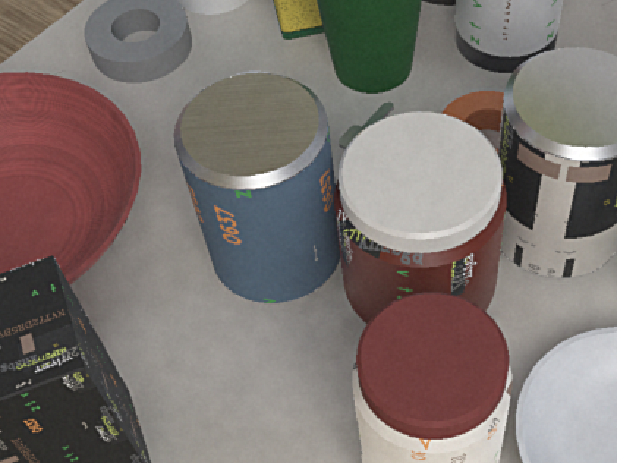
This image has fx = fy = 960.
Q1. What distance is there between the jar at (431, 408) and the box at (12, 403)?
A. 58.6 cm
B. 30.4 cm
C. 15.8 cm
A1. C

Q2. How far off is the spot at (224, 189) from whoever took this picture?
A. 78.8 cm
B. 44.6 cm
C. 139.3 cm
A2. B

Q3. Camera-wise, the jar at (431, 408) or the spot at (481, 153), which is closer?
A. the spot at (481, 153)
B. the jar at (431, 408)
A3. B

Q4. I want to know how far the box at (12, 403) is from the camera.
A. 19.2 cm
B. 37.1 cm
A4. B

